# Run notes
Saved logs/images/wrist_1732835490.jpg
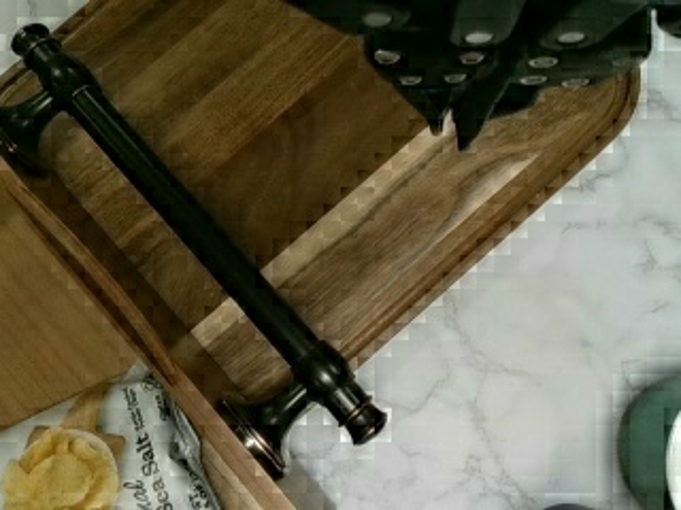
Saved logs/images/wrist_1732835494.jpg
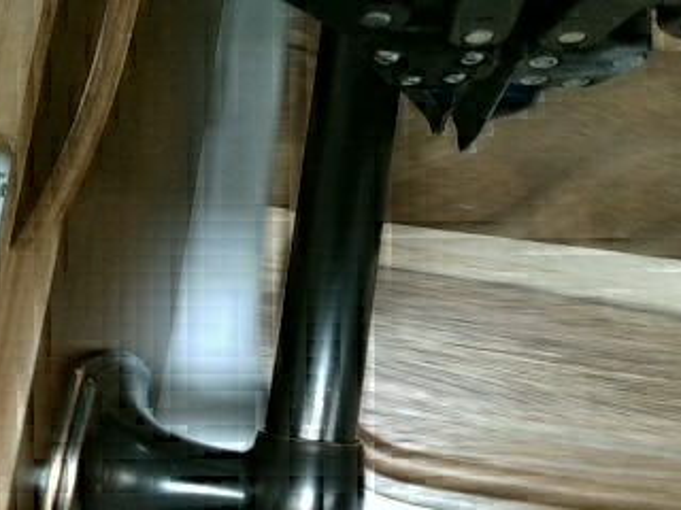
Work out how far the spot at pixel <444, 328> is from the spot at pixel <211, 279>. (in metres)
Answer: approximately 0.081 meters
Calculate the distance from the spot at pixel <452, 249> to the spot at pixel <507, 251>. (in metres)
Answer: approximately 0.018 meters
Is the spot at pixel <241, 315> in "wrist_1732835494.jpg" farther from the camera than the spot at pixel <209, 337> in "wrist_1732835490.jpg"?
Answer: nope
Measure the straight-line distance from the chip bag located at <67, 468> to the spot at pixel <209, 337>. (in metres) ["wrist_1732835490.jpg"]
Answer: approximately 0.112 meters
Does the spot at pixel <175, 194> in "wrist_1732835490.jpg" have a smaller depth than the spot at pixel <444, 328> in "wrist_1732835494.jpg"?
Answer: nope
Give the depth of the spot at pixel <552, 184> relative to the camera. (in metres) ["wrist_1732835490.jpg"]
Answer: approximately 0.440 meters
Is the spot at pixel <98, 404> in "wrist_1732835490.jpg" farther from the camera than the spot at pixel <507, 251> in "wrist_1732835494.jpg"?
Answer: yep
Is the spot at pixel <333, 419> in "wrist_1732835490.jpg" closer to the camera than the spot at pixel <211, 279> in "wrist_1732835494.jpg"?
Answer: nope
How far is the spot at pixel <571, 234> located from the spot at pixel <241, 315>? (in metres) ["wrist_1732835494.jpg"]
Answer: approximately 0.115 meters
